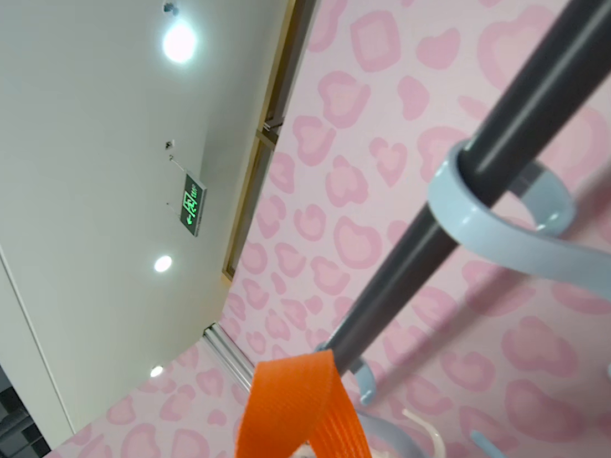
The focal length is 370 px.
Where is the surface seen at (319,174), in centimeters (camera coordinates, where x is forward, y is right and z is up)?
(53.7, 1.7, 6.9)

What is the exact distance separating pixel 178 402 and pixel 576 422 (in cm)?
65.4

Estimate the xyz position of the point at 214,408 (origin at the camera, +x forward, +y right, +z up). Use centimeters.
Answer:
(73.4, -19.2, -35.2)

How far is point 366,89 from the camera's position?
0.464 metres

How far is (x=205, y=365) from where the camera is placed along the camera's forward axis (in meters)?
0.789

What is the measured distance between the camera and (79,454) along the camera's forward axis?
24.74 inches

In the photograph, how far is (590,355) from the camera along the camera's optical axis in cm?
39.2

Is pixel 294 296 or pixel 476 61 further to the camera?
pixel 294 296

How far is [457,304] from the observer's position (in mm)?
451

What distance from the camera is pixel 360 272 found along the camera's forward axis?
20.40 inches

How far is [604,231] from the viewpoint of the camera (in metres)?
0.372

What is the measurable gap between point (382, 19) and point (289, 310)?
40.3 cm

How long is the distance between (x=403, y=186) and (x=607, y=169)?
0.576 feet

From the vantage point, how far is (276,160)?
59.6 centimetres

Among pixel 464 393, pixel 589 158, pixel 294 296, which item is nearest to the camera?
pixel 589 158

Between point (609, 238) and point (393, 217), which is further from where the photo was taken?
point (393, 217)

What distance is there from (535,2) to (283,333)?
19.87 inches

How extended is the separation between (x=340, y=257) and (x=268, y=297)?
0.183m

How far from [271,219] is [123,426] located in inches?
19.26

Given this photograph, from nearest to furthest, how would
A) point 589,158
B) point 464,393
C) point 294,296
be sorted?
point 589,158 < point 464,393 < point 294,296

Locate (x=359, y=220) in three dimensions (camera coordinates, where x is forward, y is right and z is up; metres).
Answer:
(0.507, 0.068, 0.008)

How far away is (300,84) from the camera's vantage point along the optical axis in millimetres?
532
